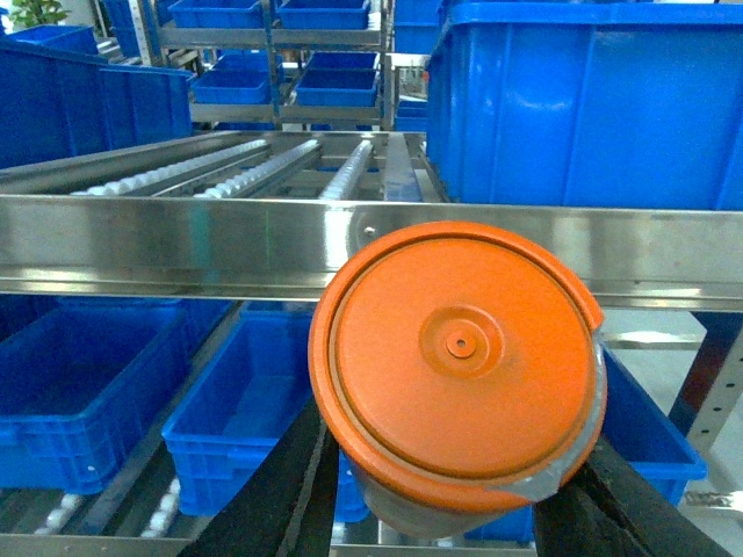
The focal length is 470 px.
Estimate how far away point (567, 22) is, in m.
0.343
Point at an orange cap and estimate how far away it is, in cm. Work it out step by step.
Pixel: (453, 360)
Opposite edges: (323, 296), (581, 425)
Size in the image = √((581 − 323)² + (425 − 296)²) = 288 px
Real size ≈ 4.1 cm
Depth = focal length × real size ÷ size in the image = 470 × 4.1 ÷ 288 = 6.7 cm
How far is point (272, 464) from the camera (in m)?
0.069
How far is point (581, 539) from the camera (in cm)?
6.7
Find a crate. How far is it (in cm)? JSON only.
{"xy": [96, 414], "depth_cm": 73.6}
